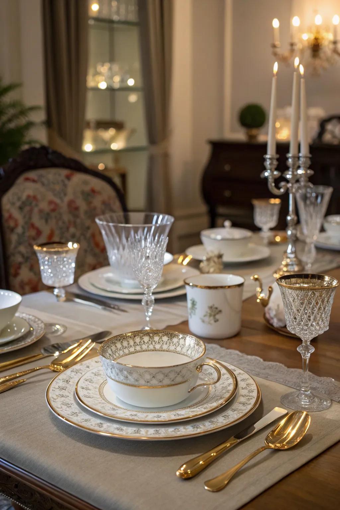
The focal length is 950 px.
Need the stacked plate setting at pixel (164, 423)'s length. 27.6 cm.
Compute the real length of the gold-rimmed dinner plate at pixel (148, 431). 26.1 cm.
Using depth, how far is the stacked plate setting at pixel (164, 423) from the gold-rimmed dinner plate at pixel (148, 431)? 2.4 cm.
